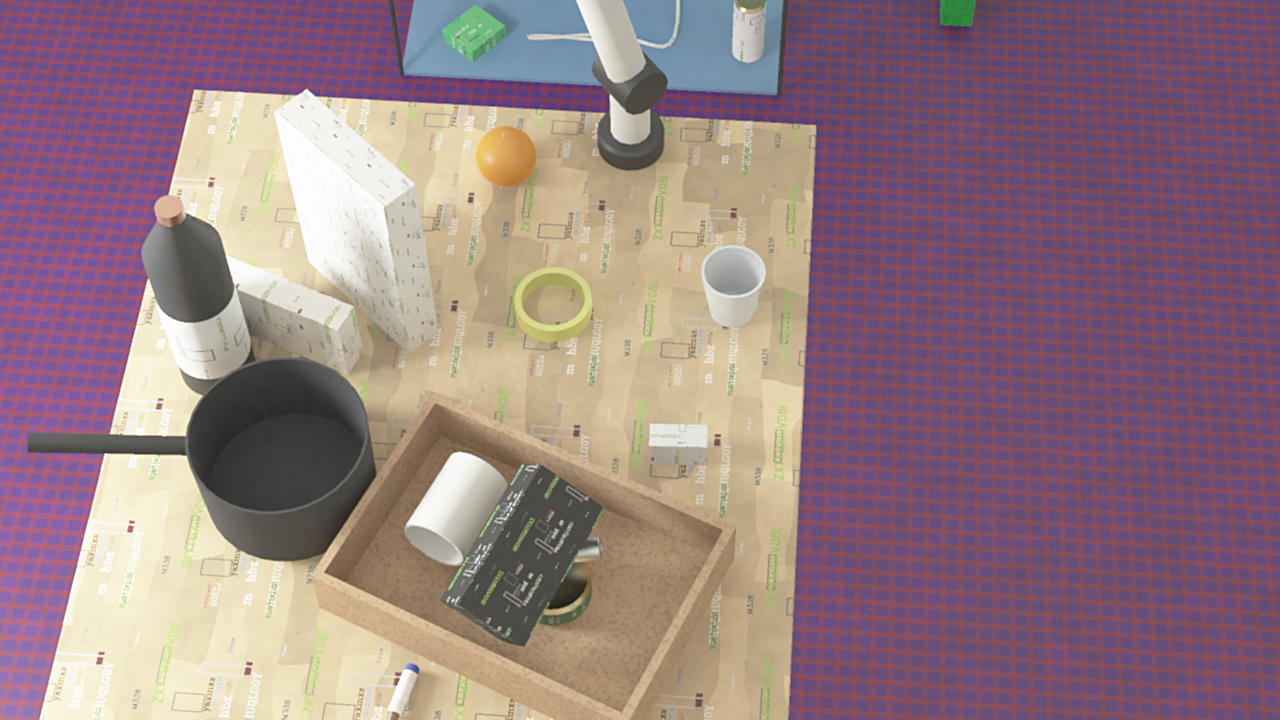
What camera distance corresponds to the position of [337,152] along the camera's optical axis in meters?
2.404

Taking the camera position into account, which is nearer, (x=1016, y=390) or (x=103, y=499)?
(x=103, y=499)

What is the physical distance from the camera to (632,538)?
246.3 centimetres

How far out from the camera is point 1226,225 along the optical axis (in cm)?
360.7

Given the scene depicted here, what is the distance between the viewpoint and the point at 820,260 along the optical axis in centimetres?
357.6

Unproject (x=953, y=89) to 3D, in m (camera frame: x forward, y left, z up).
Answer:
(3.769, -0.535, 0.462)

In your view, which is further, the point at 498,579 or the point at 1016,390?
the point at 1016,390

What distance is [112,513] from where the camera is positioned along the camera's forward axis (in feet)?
8.166

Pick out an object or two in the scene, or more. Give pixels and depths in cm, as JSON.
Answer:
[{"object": "mug", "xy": [455, 509], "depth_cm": 238.6}, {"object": "box", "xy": [522, 554], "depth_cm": 231.0}]

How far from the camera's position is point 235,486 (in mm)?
2502

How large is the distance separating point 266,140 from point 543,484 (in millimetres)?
715

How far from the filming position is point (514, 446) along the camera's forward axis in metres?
2.468

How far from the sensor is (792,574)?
244.0cm

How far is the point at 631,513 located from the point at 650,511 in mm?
34

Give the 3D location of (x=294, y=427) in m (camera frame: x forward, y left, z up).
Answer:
(2.544, 0.398, -0.078)

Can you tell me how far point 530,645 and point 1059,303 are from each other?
1438 mm

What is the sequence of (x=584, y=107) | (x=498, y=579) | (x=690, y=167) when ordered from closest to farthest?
(x=498, y=579)
(x=690, y=167)
(x=584, y=107)

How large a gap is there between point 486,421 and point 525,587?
23.4cm
